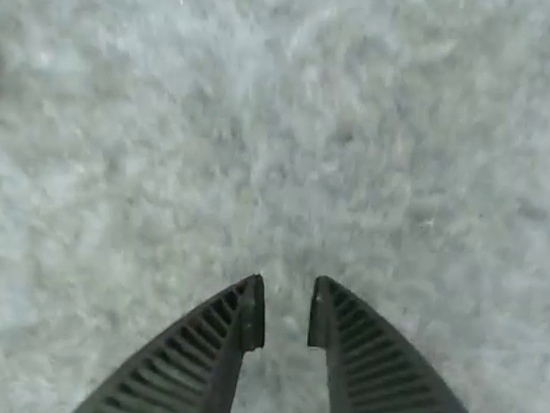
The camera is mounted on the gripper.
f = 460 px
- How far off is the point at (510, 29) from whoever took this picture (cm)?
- 15.3 cm, roughly.
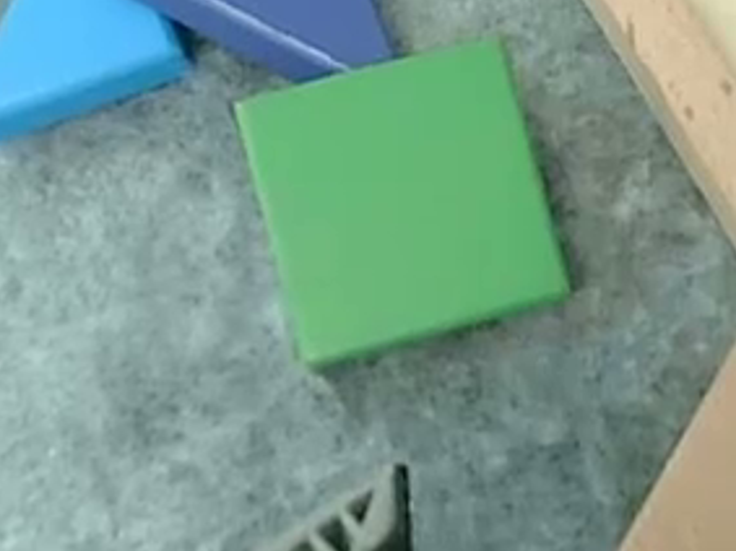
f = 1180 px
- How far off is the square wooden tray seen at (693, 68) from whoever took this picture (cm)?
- 14.1 cm, roughly.
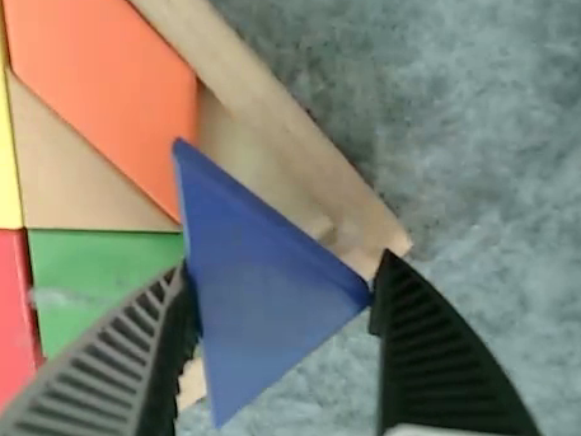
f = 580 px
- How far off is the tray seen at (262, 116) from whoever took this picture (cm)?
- 10.4 cm, roughly.
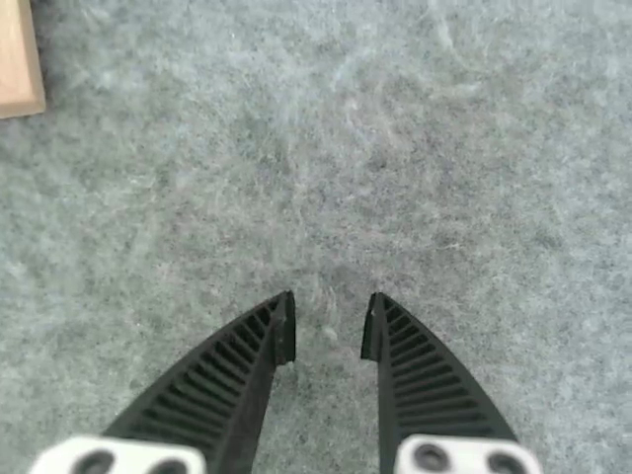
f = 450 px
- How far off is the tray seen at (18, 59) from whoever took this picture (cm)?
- 12.6 cm, roughly.
